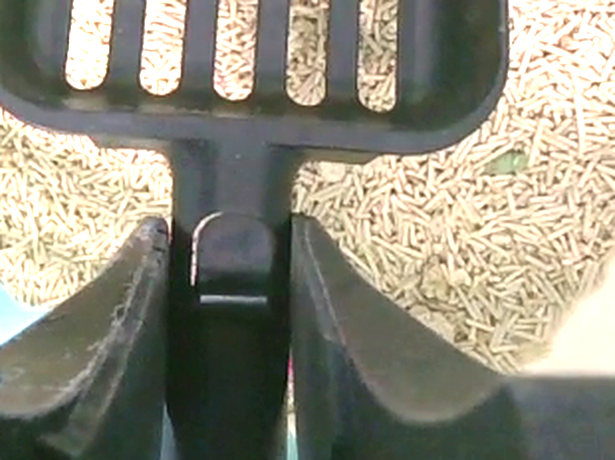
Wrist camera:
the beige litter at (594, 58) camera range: 0.183 metres.
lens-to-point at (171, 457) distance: 0.129 metres.
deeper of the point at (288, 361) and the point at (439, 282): The point at (439, 282).
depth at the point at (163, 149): 0.146 metres.
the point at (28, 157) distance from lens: 0.215 metres.
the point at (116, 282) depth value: 0.108 metres.
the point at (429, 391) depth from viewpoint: 0.074 metres.
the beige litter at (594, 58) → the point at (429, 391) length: 0.135 metres.
